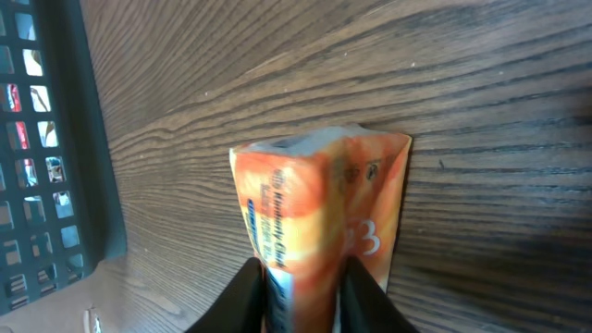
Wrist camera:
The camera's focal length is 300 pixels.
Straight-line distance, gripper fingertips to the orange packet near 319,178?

About 1.7 in

